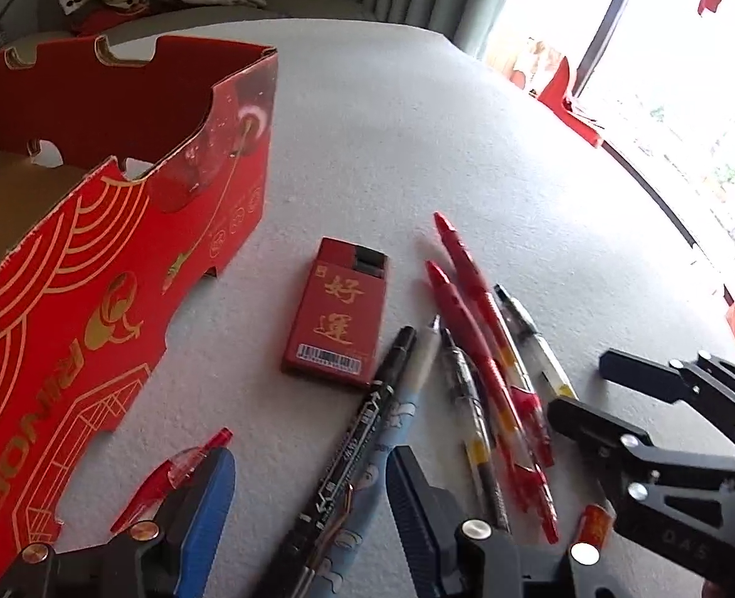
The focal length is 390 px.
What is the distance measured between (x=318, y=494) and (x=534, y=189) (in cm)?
28.1

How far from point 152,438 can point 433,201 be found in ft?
0.651

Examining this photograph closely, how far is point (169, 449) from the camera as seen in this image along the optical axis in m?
0.112

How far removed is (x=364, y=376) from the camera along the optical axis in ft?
0.464

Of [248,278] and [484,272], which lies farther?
[484,272]

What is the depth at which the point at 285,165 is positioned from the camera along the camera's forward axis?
21.6 cm

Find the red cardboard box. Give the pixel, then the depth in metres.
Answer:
[4, 371], 0.056 metres

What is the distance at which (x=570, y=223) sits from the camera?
27.9cm

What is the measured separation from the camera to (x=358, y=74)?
335 millimetres

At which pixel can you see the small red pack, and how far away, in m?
[337,314], 0.153 m

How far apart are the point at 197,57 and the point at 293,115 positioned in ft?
0.463

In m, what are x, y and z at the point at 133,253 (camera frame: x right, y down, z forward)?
(-0.064, -0.015, 0.093)

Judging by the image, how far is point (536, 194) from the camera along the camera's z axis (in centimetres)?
28.5

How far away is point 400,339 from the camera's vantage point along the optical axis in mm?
160

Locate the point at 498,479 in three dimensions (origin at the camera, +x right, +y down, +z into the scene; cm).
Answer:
(5.5, 7.0, 13.8)

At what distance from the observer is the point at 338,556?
0.342ft

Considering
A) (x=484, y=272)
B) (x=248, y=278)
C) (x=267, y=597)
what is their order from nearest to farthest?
(x=267, y=597) → (x=248, y=278) → (x=484, y=272)

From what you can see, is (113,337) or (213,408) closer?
(113,337)
